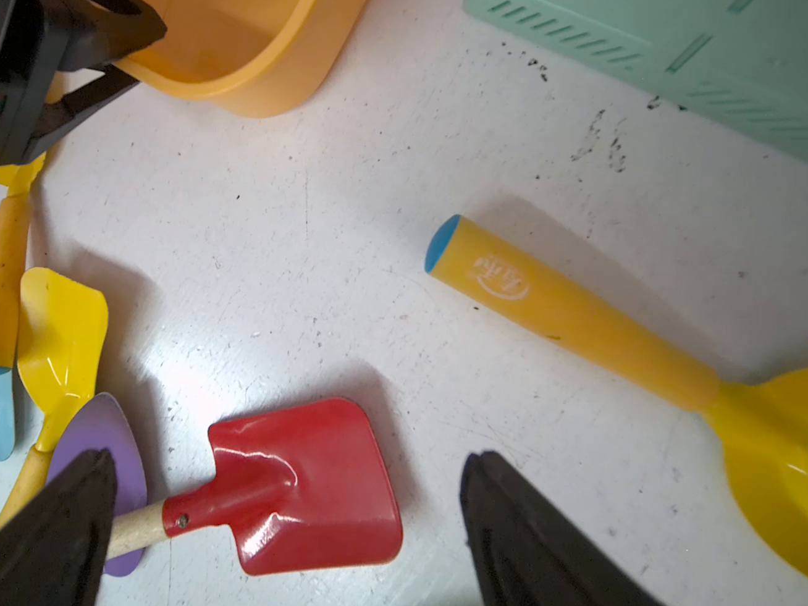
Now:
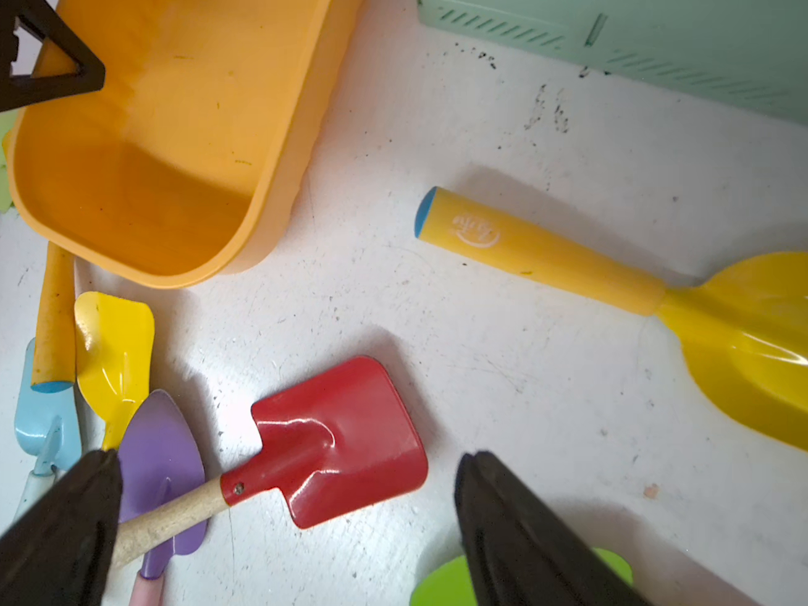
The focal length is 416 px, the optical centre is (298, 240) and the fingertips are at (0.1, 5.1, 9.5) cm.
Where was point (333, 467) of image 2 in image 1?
[293, 514]
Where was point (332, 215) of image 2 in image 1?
[328, 224]
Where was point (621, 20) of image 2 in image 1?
[727, 46]
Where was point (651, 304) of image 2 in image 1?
[699, 400]
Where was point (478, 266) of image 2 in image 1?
[491, 314]
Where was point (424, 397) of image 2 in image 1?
[406, 452]
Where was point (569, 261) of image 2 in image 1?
[607, 333]
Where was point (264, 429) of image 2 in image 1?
[220, 456]
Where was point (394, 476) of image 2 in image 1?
[361, 539]
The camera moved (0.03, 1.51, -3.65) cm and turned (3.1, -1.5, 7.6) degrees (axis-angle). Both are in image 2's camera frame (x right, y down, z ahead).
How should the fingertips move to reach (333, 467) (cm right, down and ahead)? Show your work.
Same point in image 1: (293, 514)
Lens distortion: small
Without the rotation = (293, 514) rotated by (-3.1, 1.5, -7.6) degrees = (343, 545)
Shift in y = 545 - 467 = 78 px
Pixels from centre = 545 - 240 = 305 px
Depth = (focal length · move down - pixels from centre · move ahead) / shift = (416 · 1.51 - 305 · (-3.65)) / 78 = (628.16 - (-1113.25)) / 78 = 1741.41 / 78 = 22.3 cm
Right of the camera ≈ 1.9 cm
Down from the camera ≈ 11.4 cm
From the fingertips = (right, down, depth) - fingertips = (1.9, 11.4, 22.3) - (0.1, 5.1, 9.5) = (1.8, 6.3, 12.8) cm
Between the fingers? no
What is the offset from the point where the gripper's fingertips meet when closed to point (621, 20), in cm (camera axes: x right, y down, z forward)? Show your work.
Same point in image 1: (727, 46)
Lens distortion: small
Without the rotation = (727, 46) rotated by (-3.1, 1.5, -7.6) degrees = (710, 13)
Shift in x = 710 - 621 = 89 px
Pixels from centre = 710 - 298 = 412 px
Depth = (focal length · move right - pixels from centre · move ahead) / shift = (416 · 0.03 - 412 · (-3.65)) / 89 = (12.48 - (-1503.8)) / 89 = 1516.28 / 89 = 17.0 cm
Right of the camera ≈ 13.3 cm
Down from the camera ≈ -8.4 cm
From the fingertips = (right, down, depth) - fingertips = (13.3, -8.4, 17.0) - (0.1, 5.1, 9.5) = (13.2, -13.5, 7.5) cm
Between the fingers? no
